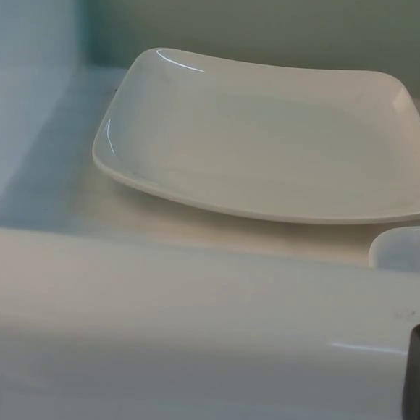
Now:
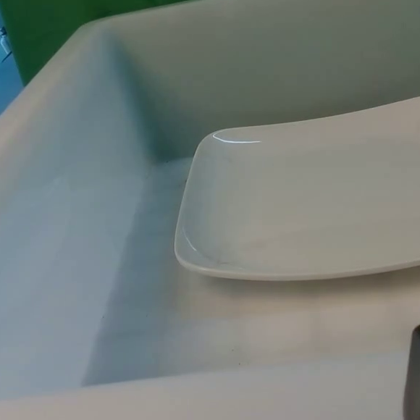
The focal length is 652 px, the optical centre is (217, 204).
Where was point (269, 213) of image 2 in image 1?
[195, 142]
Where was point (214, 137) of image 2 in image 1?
[157, 53]
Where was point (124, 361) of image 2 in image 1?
hidden
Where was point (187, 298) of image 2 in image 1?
[93, 202]
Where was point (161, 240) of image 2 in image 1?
[78, 140]
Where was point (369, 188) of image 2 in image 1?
[298, 144]
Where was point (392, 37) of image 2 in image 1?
[356, 5]
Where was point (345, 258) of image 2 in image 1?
[262, 202]
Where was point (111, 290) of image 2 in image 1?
[14, 175]
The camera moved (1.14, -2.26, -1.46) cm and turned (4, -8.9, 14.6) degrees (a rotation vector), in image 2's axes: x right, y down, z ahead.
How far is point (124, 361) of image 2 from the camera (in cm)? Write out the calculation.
Match in image 1: hidden, so can't triangulate
Depth by eye ≈ 37.5 cm
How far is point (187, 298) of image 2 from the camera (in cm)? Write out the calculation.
Match in image 1: (93, 202)
Lens distortion: small
With the camera's turn undone = (93, 202) rotated by (-4, 8.9, -14.6) degrees = (204, 265)
Shift in y = 265 - 298 = -33 px
Pixels from centre = 265 - 204 = 61 px
Depth = (focal length × move down - pixels from centre × move ahead) / shift = (652 × (-2.26) - 61 × (-1.46)) / (-33) = (-1473.52 - (-89.06)) / (-33) = -1384.46 / (-33) = 42.0 cm
